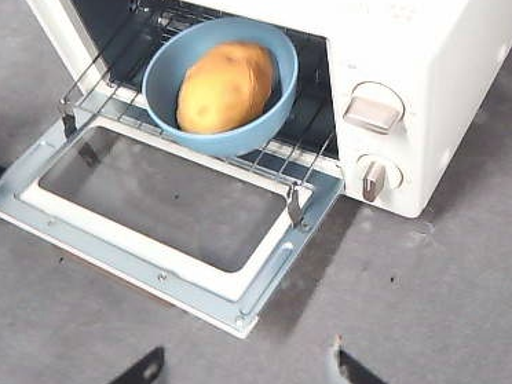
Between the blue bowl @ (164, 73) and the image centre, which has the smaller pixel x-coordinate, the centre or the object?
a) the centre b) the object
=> b)
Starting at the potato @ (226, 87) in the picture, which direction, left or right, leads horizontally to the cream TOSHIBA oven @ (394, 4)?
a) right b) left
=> a)
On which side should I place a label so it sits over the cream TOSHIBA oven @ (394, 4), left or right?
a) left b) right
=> b)
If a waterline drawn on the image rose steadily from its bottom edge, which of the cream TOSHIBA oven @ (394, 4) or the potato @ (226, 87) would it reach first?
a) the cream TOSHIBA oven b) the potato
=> b)
